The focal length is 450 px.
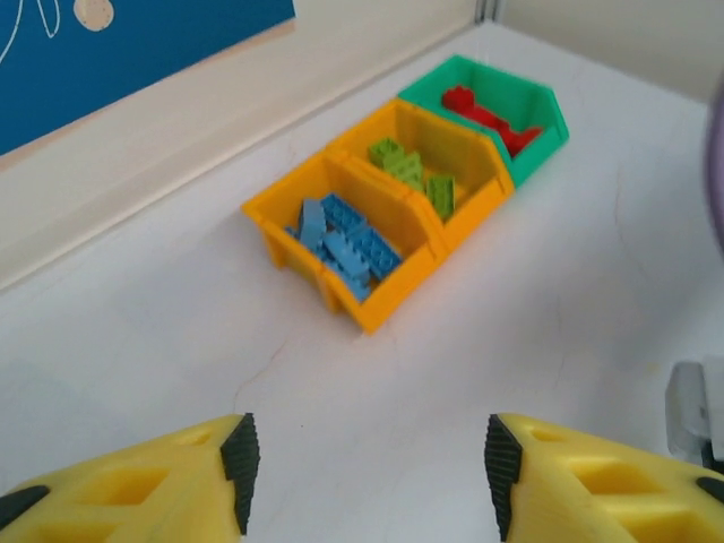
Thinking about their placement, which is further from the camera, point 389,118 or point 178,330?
point 389,118

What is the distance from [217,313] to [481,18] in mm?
727

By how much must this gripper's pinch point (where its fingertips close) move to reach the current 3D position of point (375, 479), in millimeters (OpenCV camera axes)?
(9, 136, 269)

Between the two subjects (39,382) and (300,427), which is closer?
(300,427)

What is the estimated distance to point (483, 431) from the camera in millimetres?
377

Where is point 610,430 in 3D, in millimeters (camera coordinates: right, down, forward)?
(207, 133, 368)

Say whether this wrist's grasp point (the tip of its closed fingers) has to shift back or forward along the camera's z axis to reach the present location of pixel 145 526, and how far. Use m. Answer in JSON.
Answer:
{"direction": "back", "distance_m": 0.039}

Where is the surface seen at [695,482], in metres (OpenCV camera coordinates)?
(0.047, 0.030, 0.062)

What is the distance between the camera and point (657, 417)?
0.370 metres

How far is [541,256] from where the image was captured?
0.479 metres

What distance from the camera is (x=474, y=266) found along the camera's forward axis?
47.9 centimetres

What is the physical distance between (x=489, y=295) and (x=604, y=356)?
0.387ft

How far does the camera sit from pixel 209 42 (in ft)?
1.754

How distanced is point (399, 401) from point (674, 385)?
23.6 cm

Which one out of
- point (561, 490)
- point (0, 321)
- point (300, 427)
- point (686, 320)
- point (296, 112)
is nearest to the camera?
point (561, 490)

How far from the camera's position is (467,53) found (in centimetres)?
73.3

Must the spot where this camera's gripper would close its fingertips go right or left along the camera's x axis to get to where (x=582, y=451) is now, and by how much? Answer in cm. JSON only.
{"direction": "right", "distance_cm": 3.4}

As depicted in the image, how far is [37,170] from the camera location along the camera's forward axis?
0.489 metres

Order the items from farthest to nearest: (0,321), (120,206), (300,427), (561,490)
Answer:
1. (120,206)
2. (0,321)
3. (300,427)
4. (561,490)

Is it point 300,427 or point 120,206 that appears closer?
point 300,427

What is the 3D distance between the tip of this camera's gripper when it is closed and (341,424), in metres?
0.316

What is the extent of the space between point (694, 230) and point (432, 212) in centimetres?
29.5

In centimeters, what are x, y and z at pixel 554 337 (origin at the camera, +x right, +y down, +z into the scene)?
(18.3, 6.4, 42.2)

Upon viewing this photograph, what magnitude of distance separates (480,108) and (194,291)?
40.5 cm

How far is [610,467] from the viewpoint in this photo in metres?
0.070

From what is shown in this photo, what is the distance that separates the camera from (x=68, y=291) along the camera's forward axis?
0.511 metres

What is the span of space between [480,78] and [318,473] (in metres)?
0.502
